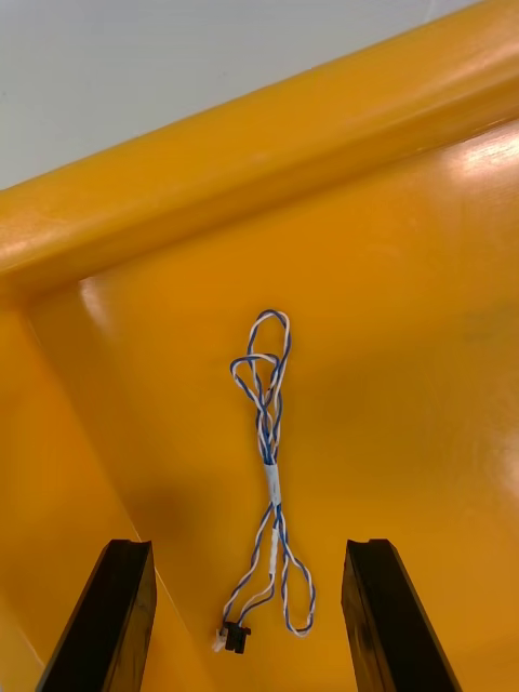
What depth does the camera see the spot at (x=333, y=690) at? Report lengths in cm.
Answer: approximately 20.5 centimeters
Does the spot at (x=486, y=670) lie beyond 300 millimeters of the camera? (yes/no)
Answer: no
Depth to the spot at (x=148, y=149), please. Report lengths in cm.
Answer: approximately 8.2 centimeters
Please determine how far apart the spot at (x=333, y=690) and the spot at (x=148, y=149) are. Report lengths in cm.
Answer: approximately 24.6 centimeters
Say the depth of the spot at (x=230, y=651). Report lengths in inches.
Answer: approximately 7.8 inches
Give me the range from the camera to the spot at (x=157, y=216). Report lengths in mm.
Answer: approximately 89 millimeters
